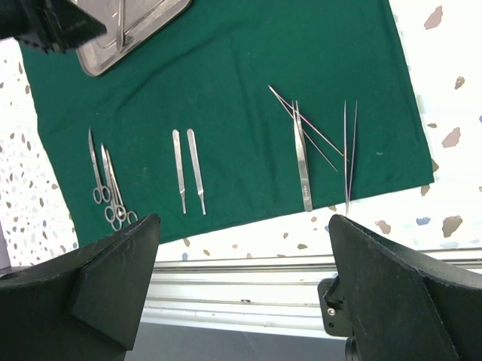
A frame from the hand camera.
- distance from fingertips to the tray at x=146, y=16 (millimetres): 410
